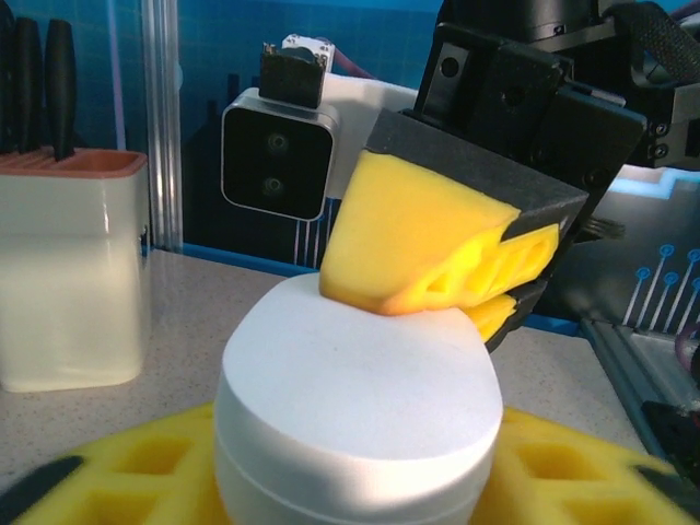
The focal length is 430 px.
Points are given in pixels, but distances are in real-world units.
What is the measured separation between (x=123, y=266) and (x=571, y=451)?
38.3cm

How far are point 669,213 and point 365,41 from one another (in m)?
0.491

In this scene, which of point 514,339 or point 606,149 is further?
point 514,339

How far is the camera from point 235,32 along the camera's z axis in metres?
0.663

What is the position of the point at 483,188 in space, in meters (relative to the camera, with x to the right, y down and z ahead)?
(0.028, -0.016, 0.090)

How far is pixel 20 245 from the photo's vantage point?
329 mm

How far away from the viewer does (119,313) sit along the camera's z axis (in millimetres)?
380

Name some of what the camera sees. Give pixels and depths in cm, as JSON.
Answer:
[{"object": "charging case", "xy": [356, 404], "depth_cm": 5.1}]

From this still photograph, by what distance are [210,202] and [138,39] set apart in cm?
27.7

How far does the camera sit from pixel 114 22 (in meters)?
0.615

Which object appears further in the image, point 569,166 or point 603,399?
point 603,399

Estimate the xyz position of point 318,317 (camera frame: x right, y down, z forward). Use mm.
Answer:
(-5, 9, 69)

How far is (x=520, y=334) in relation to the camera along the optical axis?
1.919ft

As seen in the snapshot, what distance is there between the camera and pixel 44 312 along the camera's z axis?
0.356 meters

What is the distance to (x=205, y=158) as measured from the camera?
2.444ft

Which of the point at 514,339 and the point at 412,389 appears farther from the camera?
the point at 514,339

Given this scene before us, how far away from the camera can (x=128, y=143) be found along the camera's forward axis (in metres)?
0.685

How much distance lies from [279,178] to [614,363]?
0.540 meters
